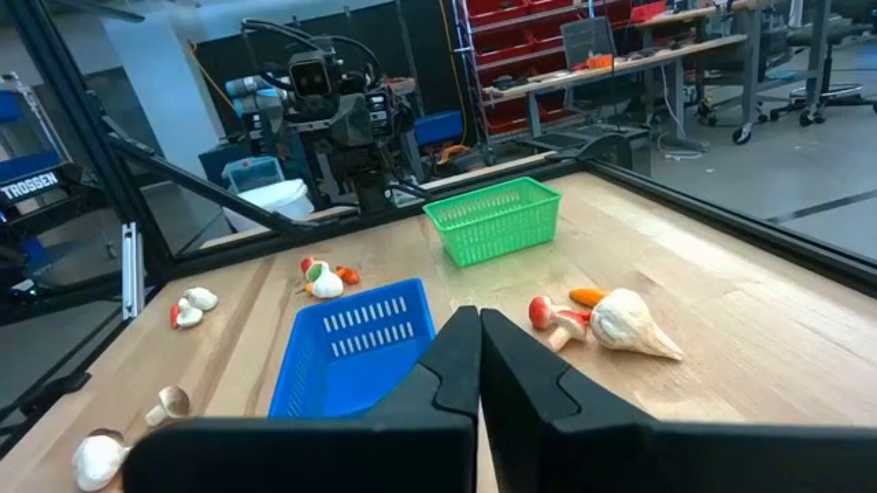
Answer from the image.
If this image were projected onto a see-through screen, is the mushroom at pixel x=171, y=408 on the left or right for viewers on the projector's side? Answer: left
Turning the photo upside down by flipping it top to bottom, on which side would the mushroom appear, right or left? Answer: left
If x were measured rightward from the left edge, which of the garlic bulb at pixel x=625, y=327 and the image centre would have the higher x, the object or the centre? Answer: the object
